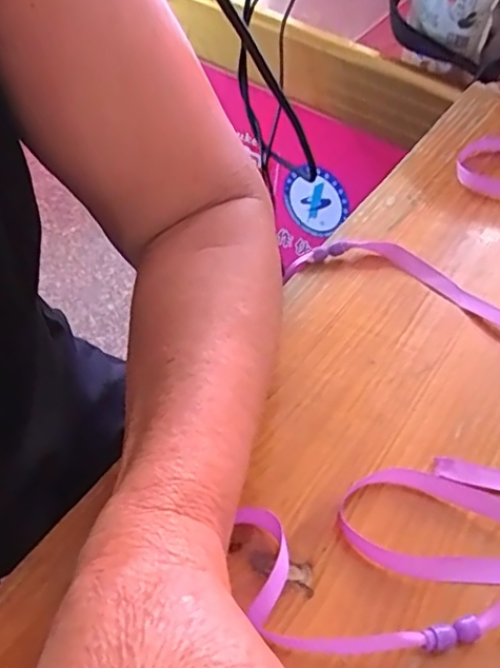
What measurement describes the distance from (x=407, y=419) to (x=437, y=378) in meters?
0.03

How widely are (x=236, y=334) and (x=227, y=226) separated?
6.3 cm

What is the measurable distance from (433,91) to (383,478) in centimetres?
42.1

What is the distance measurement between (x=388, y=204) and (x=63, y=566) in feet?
0.95

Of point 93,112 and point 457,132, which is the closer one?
point 93,112

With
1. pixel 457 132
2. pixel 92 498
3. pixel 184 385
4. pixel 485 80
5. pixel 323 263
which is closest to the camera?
pixel 184 385

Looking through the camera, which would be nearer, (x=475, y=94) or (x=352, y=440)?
(x=352, y=440)

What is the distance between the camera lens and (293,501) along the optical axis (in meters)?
0.25

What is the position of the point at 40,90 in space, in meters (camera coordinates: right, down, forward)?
(-0.083, -0.096, 0.246)

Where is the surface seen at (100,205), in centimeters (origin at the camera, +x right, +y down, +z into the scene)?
(-7.3, -6.2, 29.9)

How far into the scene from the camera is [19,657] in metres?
0.21

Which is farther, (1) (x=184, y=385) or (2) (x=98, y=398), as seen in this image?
(2) (x=98, y=398)

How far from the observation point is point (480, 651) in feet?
0.71

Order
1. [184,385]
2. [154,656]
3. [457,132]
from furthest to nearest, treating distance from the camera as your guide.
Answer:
1. [457,132]
2. [184,385]
3. [154,656]

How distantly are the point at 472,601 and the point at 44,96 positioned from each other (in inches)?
10.23

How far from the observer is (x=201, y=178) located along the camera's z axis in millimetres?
286

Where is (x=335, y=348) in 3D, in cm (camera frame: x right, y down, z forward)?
(4.4, 0.8, 31.8)

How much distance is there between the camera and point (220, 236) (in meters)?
0.28

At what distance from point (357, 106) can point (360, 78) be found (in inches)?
0.98

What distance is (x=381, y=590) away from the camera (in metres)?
0.23

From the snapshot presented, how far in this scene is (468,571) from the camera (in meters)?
0.23

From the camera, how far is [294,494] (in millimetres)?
256

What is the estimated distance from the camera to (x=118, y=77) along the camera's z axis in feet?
0.82
